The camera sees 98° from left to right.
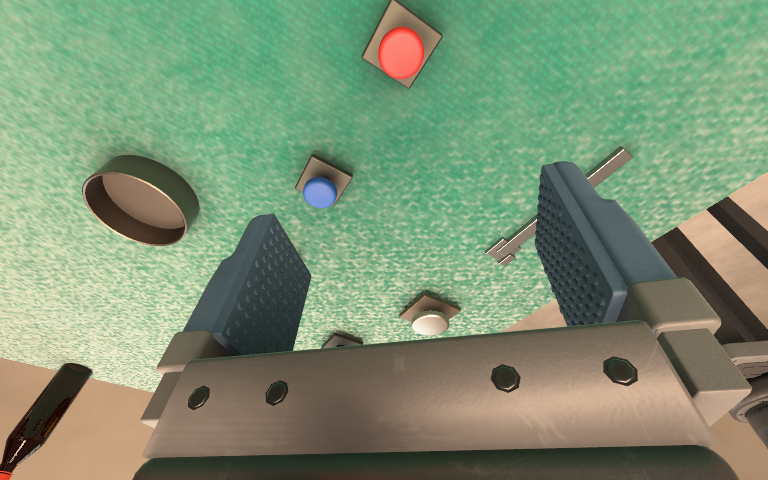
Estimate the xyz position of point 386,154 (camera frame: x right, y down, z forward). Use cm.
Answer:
(0.3, -9.2, 36.4)

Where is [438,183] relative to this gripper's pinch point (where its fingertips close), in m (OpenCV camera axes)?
(0.053, -0.061, 0.256)

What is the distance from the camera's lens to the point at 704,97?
310 mm

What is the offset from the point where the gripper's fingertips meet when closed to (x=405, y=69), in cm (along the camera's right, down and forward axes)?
(0.8, -13.2, 13.7)

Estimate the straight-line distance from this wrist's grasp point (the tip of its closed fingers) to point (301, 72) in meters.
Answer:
0.248

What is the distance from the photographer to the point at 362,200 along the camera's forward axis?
0.408 m

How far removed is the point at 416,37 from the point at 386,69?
32 mm

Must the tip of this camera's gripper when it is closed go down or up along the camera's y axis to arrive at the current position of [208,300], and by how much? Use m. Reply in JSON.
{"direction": "down", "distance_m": 0.022}

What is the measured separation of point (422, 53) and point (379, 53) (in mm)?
33

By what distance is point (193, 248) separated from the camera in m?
0.480

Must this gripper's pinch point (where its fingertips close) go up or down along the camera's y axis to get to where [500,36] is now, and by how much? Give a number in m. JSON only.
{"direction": "up", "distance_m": 0.167}

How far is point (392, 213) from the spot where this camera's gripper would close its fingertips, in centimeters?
29.1

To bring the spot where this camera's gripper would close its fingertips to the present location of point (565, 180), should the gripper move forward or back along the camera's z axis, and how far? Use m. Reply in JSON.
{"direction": "back", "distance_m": 0.031}

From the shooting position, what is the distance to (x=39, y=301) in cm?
59.2

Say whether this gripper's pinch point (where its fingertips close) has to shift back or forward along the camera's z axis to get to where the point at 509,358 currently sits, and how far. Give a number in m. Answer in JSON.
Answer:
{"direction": "back", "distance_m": 0.071}

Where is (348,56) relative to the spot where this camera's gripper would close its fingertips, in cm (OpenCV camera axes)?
(-4.1, -15.8, 16.7)

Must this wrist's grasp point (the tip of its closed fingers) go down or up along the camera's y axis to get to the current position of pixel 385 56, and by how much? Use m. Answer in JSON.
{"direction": "up", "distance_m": 0.139}

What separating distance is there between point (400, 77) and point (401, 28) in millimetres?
34

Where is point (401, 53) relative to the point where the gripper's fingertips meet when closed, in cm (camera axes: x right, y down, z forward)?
(0.4, -14.0, 13.0)

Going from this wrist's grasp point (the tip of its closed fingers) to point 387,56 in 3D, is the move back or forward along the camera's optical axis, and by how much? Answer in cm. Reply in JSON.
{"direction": "forward", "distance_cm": 13.2}
